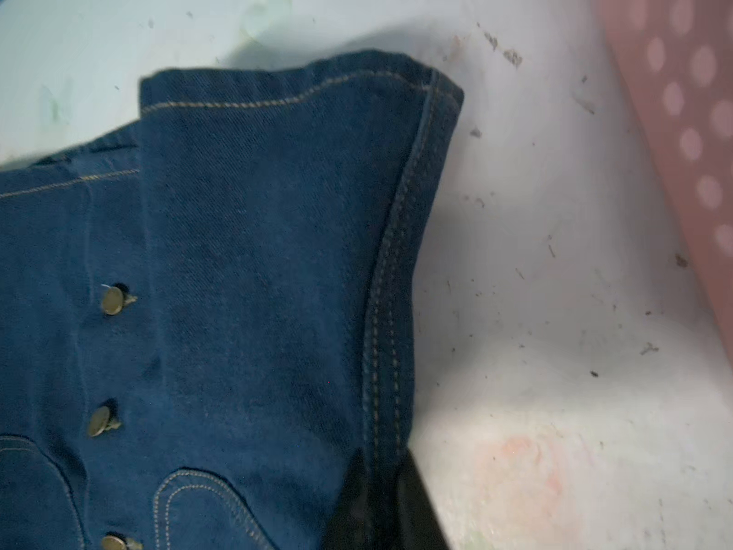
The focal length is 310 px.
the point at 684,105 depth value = 94 millimeters
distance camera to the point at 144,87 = 133 millimeters
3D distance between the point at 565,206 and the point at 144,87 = 178 millimeters
